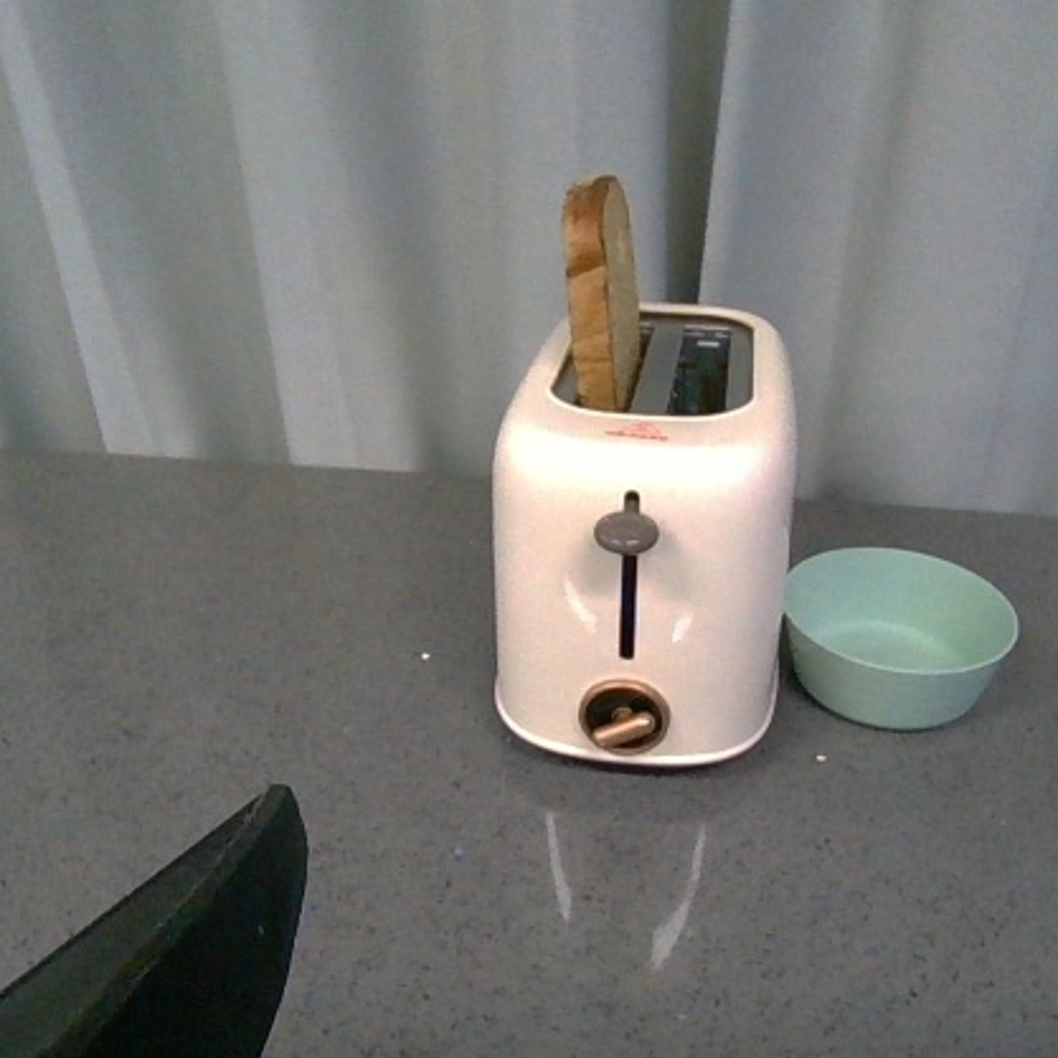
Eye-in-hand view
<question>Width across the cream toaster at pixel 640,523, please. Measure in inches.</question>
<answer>The cream toaster at pixel 640,523 is roughly 4.7 in across.</answer>
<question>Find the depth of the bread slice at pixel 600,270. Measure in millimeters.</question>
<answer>From where the picture was taken, the bread slice at pixel 600,270 is about 411 mm away.</answer>
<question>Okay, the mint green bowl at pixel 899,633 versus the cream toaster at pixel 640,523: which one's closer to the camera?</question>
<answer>Of the cream toaster at pixel 640,523 and the mint green bowl at pixel 899,633, the one nearer the lens is the cream toaster.</answer>
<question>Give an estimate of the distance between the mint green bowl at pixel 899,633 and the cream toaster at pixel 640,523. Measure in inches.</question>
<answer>The Euclidean distance from the mint green bowl at pixel 899,633 to the cream toaster at pixel 640,523 measures 10.1 in.</answer>
